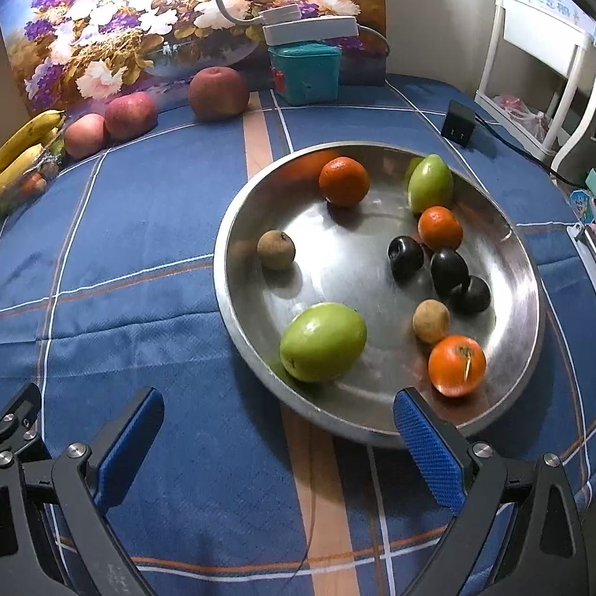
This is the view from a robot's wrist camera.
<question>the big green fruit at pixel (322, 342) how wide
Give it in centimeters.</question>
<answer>3.8 cm</answer>
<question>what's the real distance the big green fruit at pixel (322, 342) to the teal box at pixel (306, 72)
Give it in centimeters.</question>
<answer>33.0 cm</answer>
